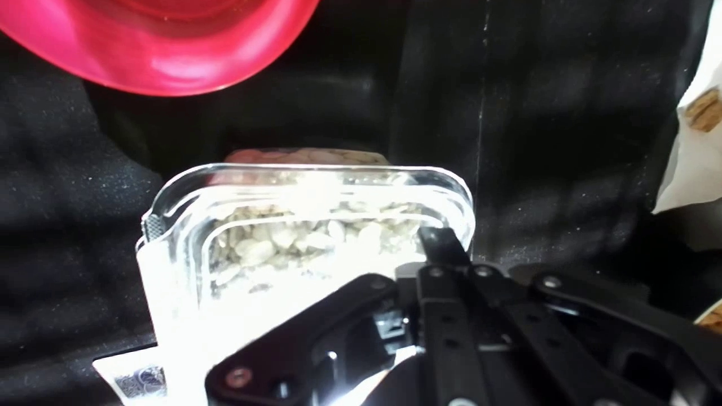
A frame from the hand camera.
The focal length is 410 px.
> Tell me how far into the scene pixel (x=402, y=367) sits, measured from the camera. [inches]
3.6
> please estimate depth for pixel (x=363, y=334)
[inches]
4.7
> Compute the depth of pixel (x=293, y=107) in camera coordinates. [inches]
8.4
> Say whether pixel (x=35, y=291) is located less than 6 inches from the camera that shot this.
Nope
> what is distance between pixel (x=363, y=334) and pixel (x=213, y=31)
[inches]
5.6
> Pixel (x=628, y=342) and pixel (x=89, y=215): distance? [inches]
9.6
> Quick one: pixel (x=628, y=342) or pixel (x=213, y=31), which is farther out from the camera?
pixel (x=213, y=31)
